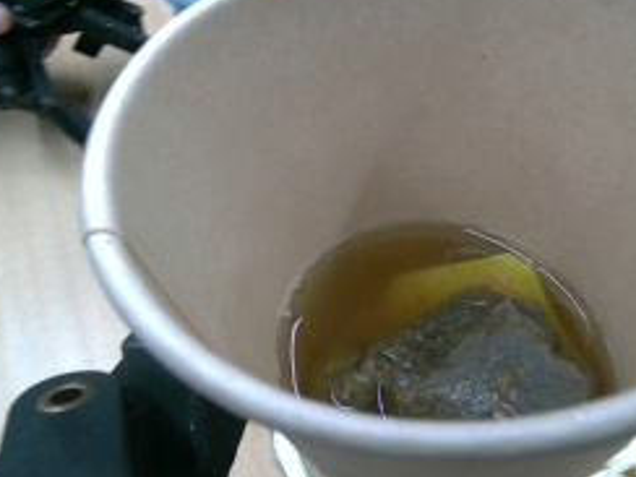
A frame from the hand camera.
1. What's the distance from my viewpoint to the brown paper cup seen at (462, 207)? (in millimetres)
Approximately 134 millimetres.
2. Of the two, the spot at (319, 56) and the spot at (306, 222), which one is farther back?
Looks like the spot at (306, 222).
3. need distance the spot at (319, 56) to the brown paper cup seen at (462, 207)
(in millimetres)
57 millimetres or so.
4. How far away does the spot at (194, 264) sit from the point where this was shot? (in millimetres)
About 84 millimetres from the camera.
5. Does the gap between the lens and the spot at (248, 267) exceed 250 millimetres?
No.
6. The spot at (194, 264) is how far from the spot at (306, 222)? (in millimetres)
Close to 41 millimetres.
